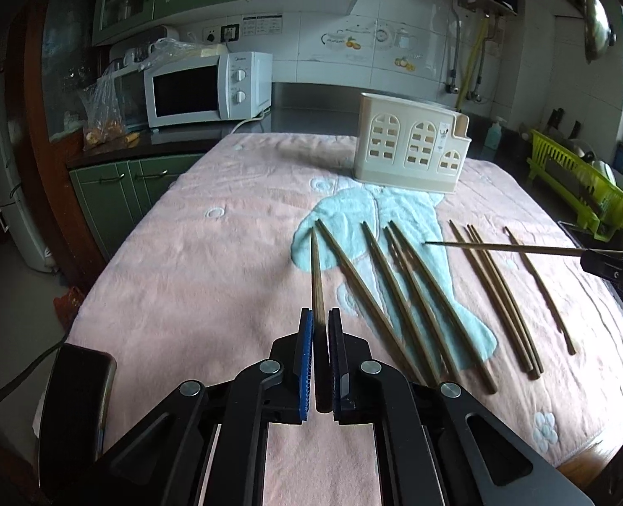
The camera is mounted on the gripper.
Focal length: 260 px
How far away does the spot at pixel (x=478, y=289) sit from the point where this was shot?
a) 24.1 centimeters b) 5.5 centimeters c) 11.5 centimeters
a) 24.1 centimeters
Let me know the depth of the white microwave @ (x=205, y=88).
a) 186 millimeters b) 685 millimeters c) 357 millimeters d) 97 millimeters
b) 685 millimeters
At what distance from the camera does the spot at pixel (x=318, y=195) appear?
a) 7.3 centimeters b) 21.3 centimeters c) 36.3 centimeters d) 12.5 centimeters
c) 36.3 centimeters
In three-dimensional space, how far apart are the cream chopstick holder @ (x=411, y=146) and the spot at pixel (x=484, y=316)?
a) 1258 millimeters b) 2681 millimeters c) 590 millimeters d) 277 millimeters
d) 277 millimeters
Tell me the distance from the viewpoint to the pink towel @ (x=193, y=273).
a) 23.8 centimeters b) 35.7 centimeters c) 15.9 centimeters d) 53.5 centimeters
a) 23.8 centimeters
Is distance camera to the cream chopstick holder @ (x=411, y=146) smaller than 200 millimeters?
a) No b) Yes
a) No
